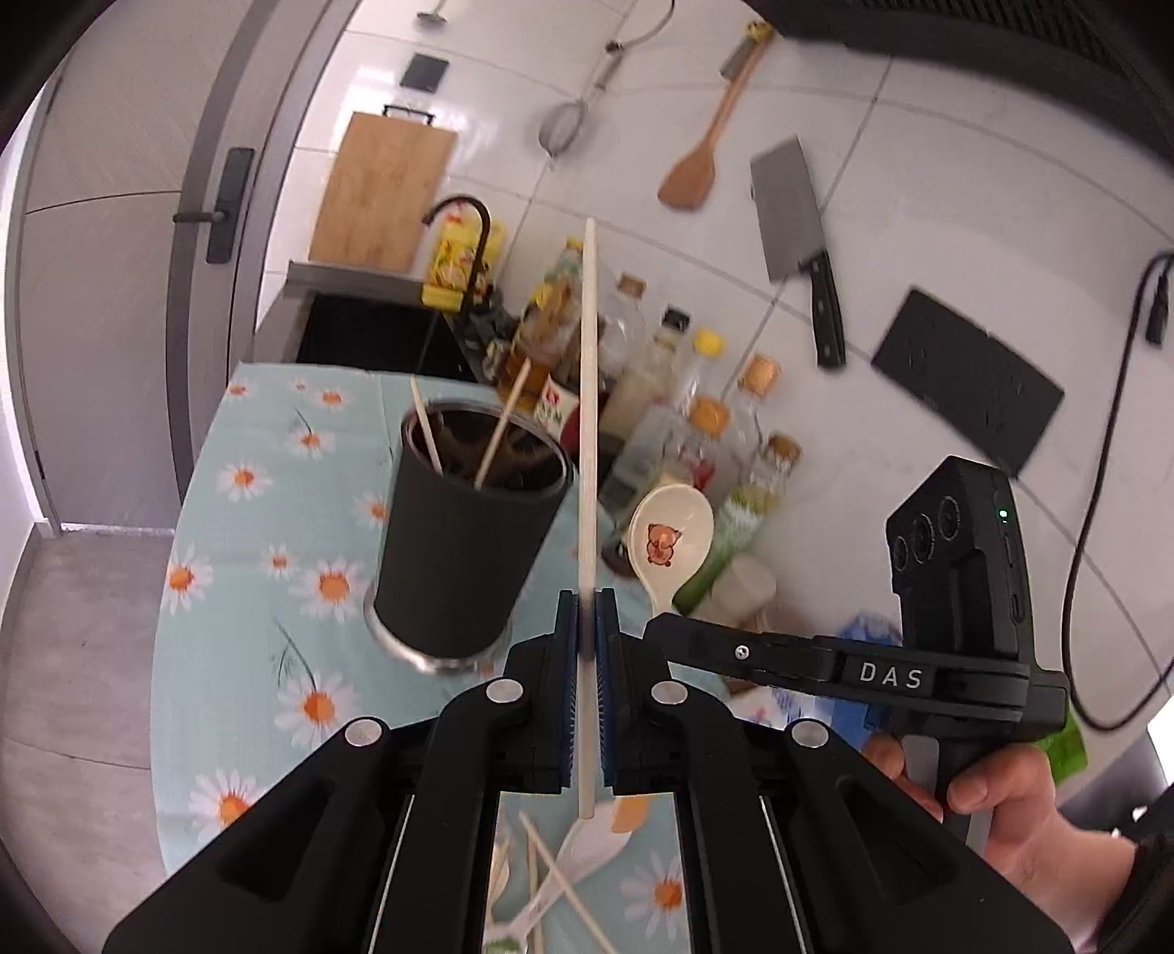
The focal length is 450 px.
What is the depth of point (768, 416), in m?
0.442
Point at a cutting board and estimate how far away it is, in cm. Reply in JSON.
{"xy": [389, 164], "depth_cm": 72.0}
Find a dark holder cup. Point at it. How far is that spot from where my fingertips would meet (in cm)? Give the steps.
Where the fingertips would meet: at (589, 609), depth ≈ 13.1 cm
Dark holder cup: at (458, 548), depth ≈ 23.7 cm
Forward = object depth - fingertip depth = 23.7 - 13.1 = 10.6 cm
Right of the fingertips ≈ -7.0 cm
Down from the fingertips ≈ -0.4 cm
Total distance = √(forward² + right² + down²) = √(10.6² + (-7.0)² + (-0.4)²) = 12.7 cm
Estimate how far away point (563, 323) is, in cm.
62.3
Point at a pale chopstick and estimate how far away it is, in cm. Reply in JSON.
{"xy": [548, 859], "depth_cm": 20.5}
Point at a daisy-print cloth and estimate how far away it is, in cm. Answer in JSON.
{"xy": [266, 654], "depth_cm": 23.8}
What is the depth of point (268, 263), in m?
0.749
